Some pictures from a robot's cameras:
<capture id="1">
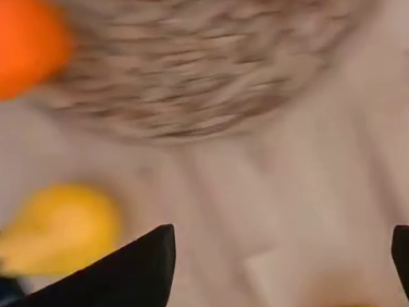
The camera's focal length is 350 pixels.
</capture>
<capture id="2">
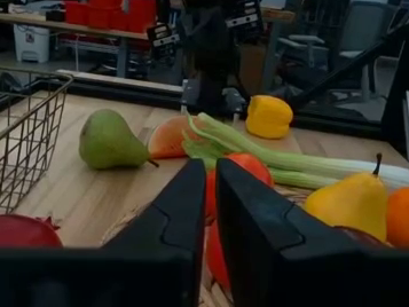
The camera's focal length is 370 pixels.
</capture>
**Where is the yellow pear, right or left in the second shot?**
right

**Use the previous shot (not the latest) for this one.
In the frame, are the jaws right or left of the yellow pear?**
right

